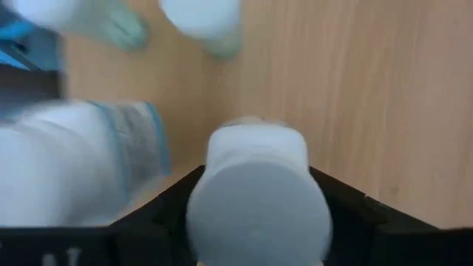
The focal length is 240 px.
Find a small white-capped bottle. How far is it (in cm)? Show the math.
Position in the image: (255, 192)
Endpoints: (192, 191), (321, 191)
Apparent size = 321 - 192 = 129 px
Real size ~ 3.7 cm
Distance = focal length * real size / apparent size = 240 * 3.7 / 129 = 6.9 cm
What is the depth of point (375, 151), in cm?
14.1
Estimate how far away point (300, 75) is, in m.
0.137
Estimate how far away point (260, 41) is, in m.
0.136
